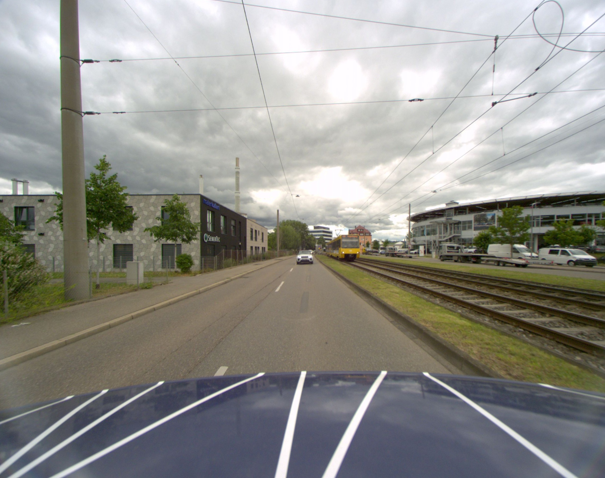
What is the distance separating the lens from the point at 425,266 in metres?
19.3

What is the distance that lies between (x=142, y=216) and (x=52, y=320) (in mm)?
21488

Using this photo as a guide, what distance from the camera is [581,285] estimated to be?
27.8ft

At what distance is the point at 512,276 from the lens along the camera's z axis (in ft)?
37.1

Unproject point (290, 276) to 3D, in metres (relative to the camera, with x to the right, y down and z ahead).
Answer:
(-0.81, 2.49, 15.67)

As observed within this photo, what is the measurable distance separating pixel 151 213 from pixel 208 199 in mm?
5679

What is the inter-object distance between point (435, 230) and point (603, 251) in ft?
98.0

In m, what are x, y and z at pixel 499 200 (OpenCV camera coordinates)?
(46.32, -8.81, 56.12)

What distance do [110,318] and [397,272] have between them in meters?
14.4

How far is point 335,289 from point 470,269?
10.9 metres

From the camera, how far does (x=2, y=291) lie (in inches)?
201

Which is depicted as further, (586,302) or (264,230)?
(264,230)

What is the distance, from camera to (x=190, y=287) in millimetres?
10822

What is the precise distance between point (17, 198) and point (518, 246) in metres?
58.1

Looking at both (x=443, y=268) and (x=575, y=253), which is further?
(x=575, y=253)

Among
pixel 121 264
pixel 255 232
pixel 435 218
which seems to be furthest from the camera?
pixel 435 218

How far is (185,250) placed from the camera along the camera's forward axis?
24.0m

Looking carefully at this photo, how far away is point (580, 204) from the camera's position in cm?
4764

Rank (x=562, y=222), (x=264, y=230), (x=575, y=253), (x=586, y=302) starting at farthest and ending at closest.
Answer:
(x=264, y=230) → (x=562, y=222) → (x=575, y=253) → (x=586, y=302)

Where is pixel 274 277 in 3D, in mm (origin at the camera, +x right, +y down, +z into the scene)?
(-1797, 2493, 15194)

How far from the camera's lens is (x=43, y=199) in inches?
968

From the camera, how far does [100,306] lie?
6.99 metres
